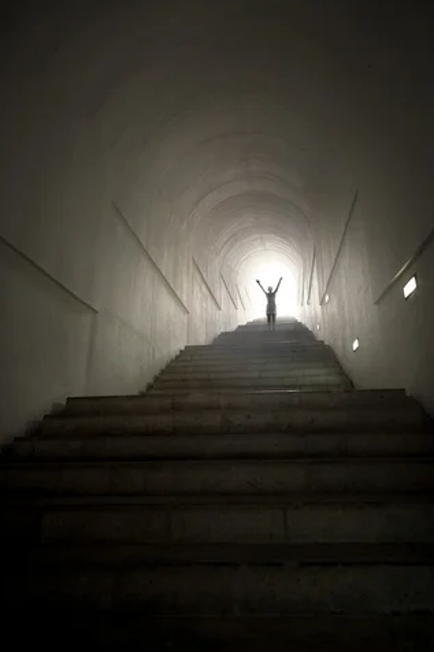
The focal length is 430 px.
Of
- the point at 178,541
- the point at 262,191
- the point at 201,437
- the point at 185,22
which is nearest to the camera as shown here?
the point at 178,541

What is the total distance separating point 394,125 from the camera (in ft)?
12.3

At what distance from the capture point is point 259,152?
7.38m

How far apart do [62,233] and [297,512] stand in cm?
344

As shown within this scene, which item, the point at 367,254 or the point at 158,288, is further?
the point at 158,288

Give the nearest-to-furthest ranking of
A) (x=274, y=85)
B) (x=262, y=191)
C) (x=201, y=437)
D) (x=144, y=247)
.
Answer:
1. (x=201, y=437)
2. (x=274, y=85)
3. (x=144, y=247)
4. (x=262, y=191)

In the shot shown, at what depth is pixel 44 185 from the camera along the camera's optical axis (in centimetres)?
395

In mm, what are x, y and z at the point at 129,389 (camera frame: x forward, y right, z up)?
(6218, -1233, -885)

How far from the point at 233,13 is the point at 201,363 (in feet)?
18.2

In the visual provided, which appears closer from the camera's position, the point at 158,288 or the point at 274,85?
the point at 274,85

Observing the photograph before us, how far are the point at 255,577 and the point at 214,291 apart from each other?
11357mm

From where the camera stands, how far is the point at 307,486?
9.24ft

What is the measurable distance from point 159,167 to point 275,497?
5254 millimetres

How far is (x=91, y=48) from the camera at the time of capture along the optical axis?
12.1 ft

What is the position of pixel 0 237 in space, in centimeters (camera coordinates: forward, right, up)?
(345, -172, 71)

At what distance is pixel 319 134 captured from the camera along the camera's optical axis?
561 cm

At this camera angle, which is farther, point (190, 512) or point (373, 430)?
point (373, 430)

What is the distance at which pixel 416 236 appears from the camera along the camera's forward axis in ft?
12.2

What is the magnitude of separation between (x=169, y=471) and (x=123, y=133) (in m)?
3.96

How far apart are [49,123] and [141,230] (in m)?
2.88

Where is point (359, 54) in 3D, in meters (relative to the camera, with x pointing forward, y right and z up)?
(3.71, 1.31, 2.49)

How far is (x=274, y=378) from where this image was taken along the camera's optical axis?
6113 millimetres

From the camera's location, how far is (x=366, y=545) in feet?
7.61
